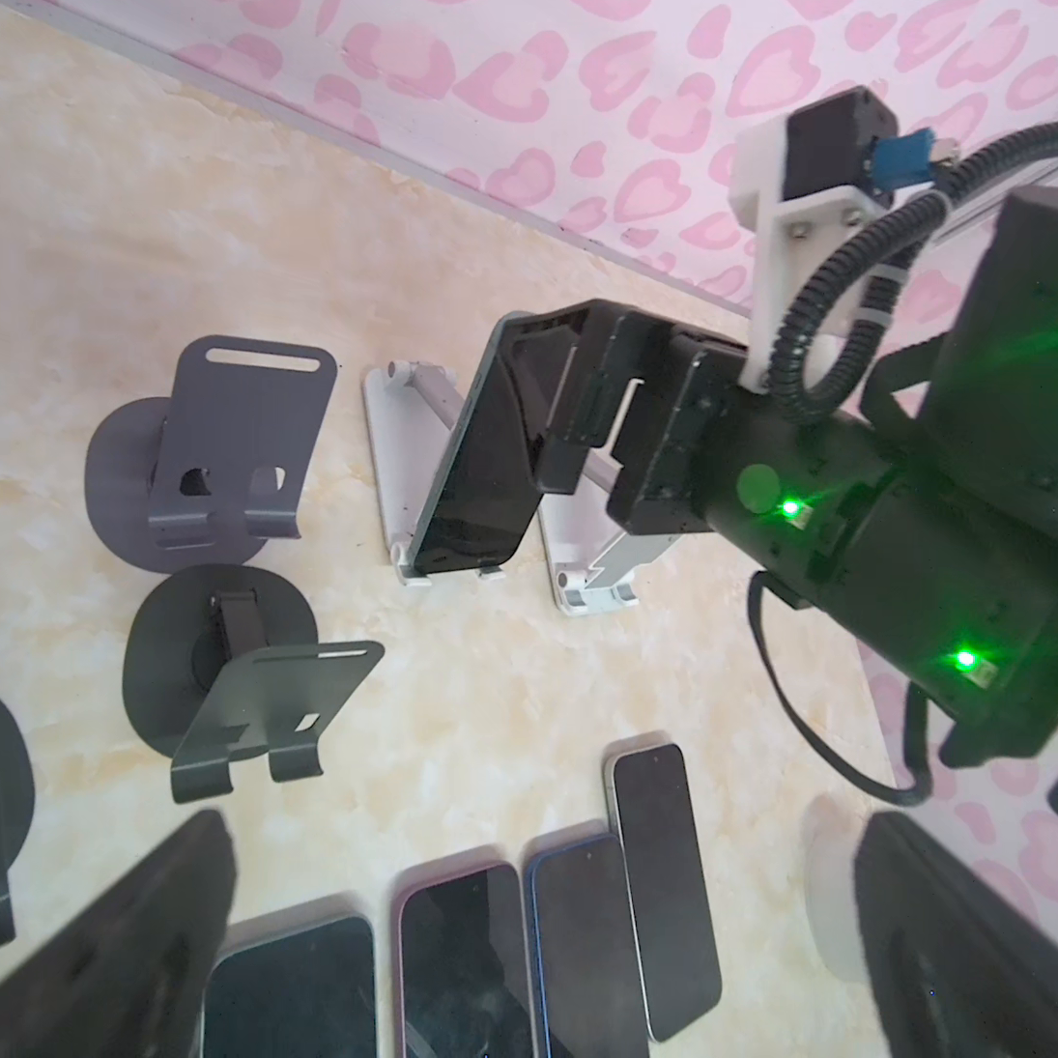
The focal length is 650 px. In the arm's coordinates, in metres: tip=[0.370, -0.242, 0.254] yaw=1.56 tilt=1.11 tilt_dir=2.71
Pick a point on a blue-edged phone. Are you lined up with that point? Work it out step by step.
Blue-edged phone: pixel (589, 991)
Where the gripper would land, going straight down: (154, 844)
Gap right in the image: about 0.231 m
Gap up in the image: about -0.068 m
Image right, in the arm's axes = (cos(yaw), sin(yaw)) = (cos(1.56), sin(1.56)) = (0.011, 1.000)
Image up, in the arm's axes = (-sin(yaw), cos(yaw)) = (-1.000, 0.011)
Move = gap right * image right + gap up * image up = 0.231 * (0.011, 1.000) + (-0.068) * (-1.000, 0.011) = (0.071, 0.230) m
Goal = tip + move = (0.370, -0.242) + (0.071, 0.230) = (0.441, -0.012) m
Length of the move = sqrt(0.071^2 + 0.230^2) = 0.241 m
Lined up (within 0.02 m)? 0.241 >= 0.02, so no
